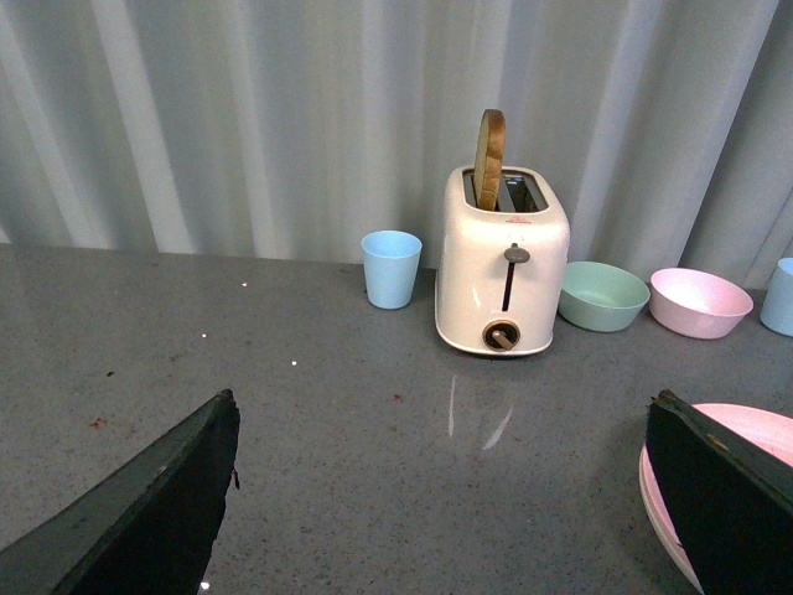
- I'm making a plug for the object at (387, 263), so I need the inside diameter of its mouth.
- around 6.9 centimetres
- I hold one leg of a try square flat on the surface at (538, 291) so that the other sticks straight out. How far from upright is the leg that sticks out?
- around 90°
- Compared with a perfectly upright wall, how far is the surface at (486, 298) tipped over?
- around 1°
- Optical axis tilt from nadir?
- around 60°
